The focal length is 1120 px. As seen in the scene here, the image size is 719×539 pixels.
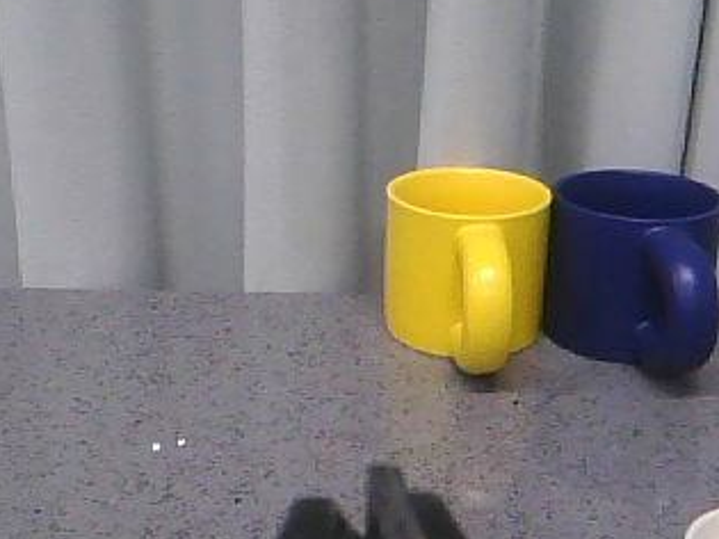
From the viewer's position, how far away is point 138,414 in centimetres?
53.8

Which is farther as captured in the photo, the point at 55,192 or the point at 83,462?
the point at 55,192

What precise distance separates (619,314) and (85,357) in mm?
283

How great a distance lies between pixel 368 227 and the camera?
68.1 centimetres

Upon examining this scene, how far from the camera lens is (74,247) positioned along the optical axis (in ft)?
2.225

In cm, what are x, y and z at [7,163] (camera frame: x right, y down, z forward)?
(-21.1, -6.3, 67.6)

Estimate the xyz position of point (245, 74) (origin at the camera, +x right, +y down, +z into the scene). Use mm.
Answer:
(-64, -109, 629)

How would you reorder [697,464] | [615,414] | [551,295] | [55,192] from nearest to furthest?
1. [697,464]
2. [615,414]
3. [551,295]
4. [55,192]

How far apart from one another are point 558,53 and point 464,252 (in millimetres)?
152

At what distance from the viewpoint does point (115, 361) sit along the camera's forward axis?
592mm

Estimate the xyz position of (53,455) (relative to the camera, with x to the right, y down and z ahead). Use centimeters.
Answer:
(-13.8, 8.4, 50.3)

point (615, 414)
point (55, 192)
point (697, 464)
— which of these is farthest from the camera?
point (55, 192)

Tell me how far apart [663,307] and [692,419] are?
0.057 m

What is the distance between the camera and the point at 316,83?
2.085 ft

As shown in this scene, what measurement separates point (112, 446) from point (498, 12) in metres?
0.307

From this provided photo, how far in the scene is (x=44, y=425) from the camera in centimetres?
52.9

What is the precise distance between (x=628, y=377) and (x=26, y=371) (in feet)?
1.026

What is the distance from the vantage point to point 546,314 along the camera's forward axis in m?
0.616

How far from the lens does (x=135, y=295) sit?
0.678 metres

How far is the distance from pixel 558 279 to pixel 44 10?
0.317 metres

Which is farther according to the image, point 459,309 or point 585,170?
point 585,170

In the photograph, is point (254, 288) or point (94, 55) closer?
point (94, 55)

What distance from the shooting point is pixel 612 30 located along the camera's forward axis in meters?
0.617
